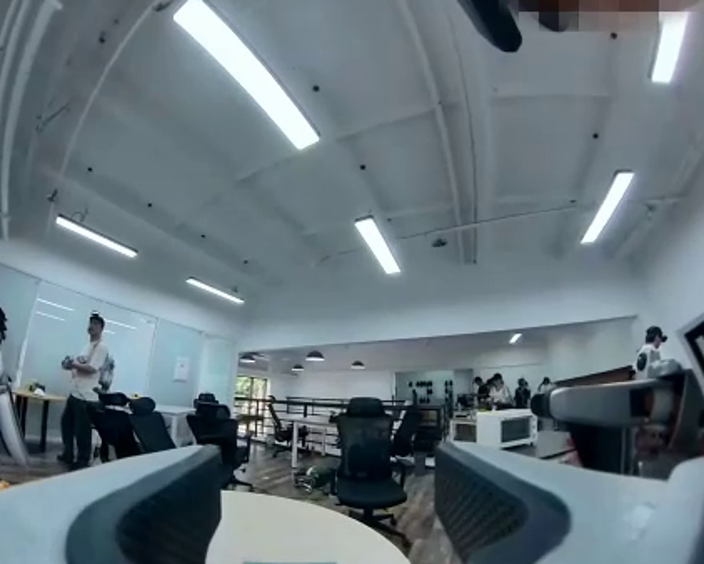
- Depth-wise, which is further back, pixel (271, 381) or pixel (528, 182)?
1. pixel (528, 182)
2. pixel (271, 381)
- 2
- What depth would a depth sensor at the camera report for pixel (211, 381)?
1. 2.29 m
2. 4.75 m
- 2
- Of pixel (376, 434) and pixel (256, 329), which one is farther from the camera?
1. pixel (376, 434)
2. pixel (256, 329)
- 2
- Estimate how far pixel (376, 434) lies from pixel (262, 227) in the physical scene.
1. 5.31 m
2. 3.46 m
3. 8.14 m
- 2
- Please tell me the depth of pixel (262, 227) as seen from the camera.
1. 14.76 m
2. 6.16 m
3. 3.98 m
4. 9.54 m
- 3
